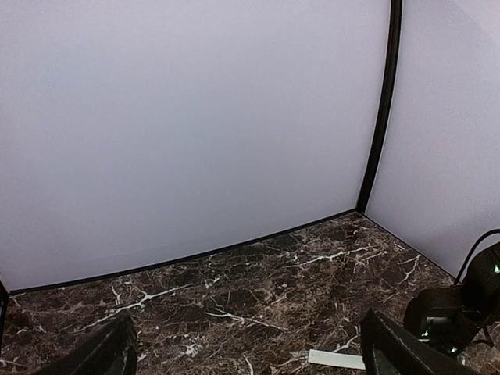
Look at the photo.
Prompt: What is the Euclidean distance from the gripper fingertips to the white bar at pixel column 329, row 358?
Response: ~43.8 cm.

